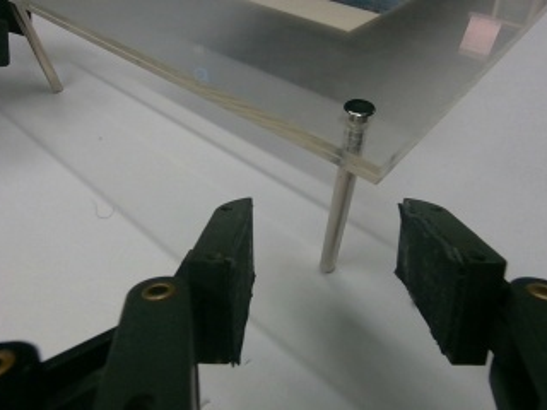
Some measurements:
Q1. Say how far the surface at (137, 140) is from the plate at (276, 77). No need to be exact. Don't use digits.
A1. twelve centimetres

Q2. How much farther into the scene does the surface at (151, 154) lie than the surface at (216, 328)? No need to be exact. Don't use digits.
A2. twelve centimetres

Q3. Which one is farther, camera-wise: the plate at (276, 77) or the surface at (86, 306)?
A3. the surface at (86, 306)

